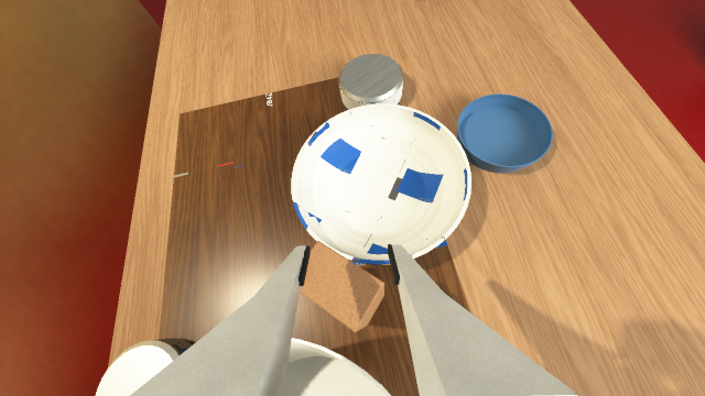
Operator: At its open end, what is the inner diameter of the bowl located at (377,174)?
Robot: 7.0 in
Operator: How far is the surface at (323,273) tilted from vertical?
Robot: 90 deg
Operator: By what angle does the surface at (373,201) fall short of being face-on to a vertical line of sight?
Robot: 0 deg
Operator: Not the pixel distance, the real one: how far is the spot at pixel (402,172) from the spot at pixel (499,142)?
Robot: 4.9 in
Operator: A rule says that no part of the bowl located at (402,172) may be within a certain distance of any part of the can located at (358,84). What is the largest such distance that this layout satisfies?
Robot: 0.8 in
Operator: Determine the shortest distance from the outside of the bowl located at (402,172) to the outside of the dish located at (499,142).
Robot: 0.9 in
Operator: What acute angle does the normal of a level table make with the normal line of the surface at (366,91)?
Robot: 1 deg
